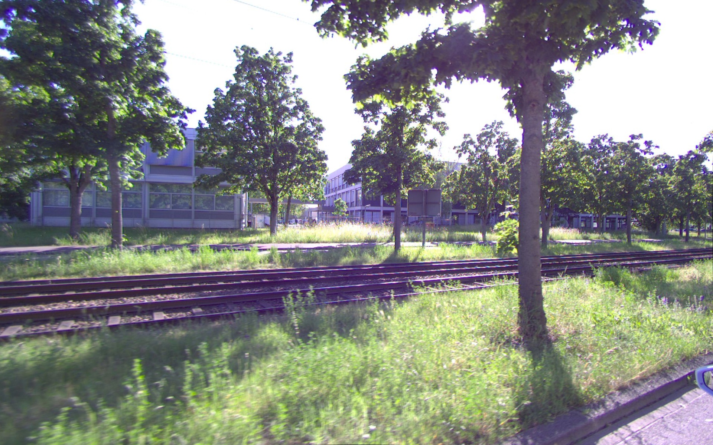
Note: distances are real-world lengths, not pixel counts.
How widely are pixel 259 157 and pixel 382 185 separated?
10.4 meters

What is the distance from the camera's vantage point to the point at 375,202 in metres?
67.6

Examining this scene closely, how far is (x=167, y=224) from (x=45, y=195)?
10.2 metres

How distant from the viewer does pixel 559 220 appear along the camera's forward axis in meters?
64.8

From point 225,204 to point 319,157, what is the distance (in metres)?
15.5

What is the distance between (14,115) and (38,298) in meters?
5.60

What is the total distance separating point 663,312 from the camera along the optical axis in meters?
5.47

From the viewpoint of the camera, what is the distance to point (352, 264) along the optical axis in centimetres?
1382

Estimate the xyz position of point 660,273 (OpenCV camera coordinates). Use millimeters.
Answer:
(8995, 1405, 10934)

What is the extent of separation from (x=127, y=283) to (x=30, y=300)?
88.7 inches

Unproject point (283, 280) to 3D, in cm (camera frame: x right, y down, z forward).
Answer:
(-208, 145, 1008)

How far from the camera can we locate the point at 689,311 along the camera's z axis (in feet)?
17.0

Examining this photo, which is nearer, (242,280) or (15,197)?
(242,280)

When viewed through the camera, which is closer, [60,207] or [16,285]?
[16,285]

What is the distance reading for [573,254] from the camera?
67.0 feet

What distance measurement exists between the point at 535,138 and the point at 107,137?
12.1m

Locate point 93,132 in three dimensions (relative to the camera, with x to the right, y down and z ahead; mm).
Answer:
(-8025, -2680, 11027)

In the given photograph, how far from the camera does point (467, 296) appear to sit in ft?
21.7

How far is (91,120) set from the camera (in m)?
11.6

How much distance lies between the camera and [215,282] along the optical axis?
30.0 feet

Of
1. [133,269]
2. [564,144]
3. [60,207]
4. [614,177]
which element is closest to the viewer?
[133,269]

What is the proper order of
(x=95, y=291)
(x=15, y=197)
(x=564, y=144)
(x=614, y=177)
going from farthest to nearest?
(x=15, y=197) > (x=614, y=177) > (x=564, y=144) > (x=95, y=291)

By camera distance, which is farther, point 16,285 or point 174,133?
point 174,133
